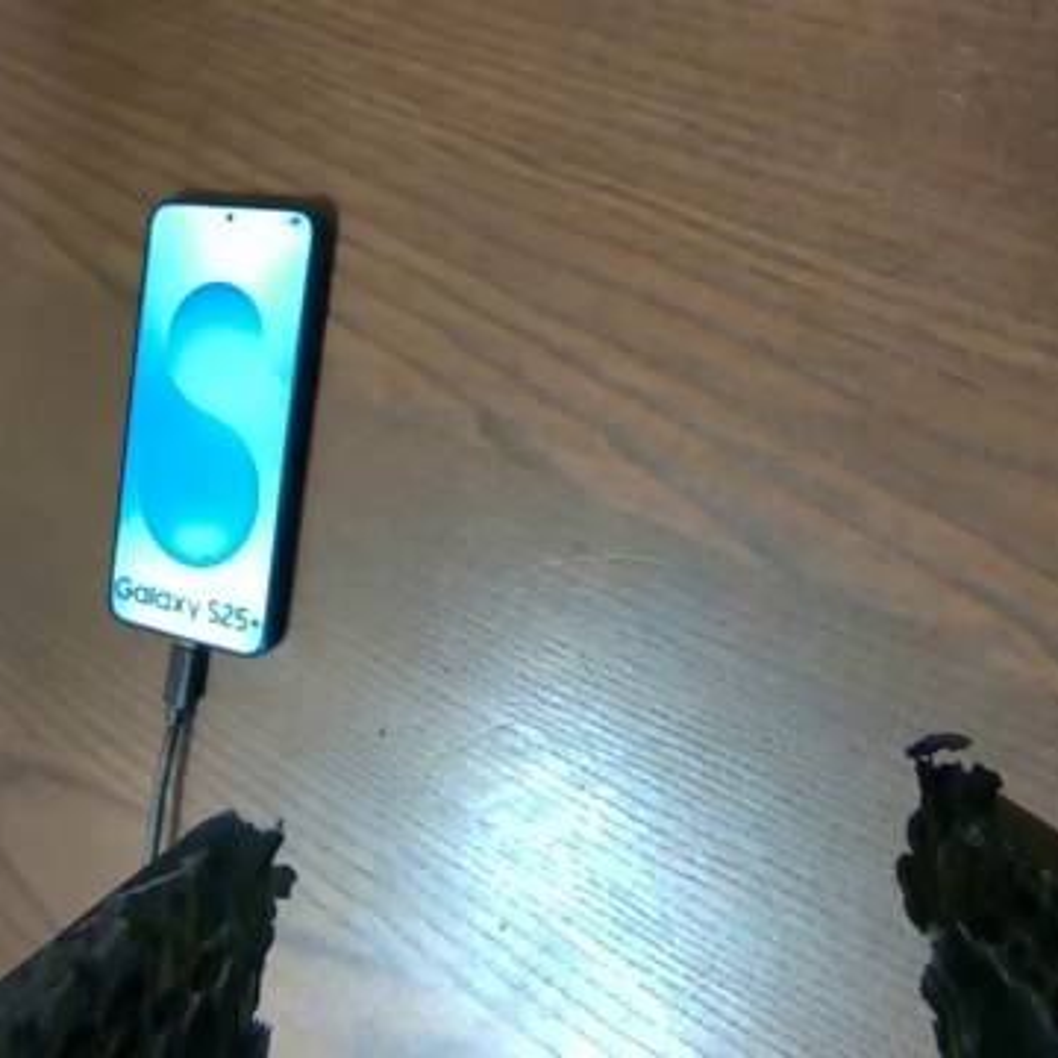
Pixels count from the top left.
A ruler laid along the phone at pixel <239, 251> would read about 157 mm.
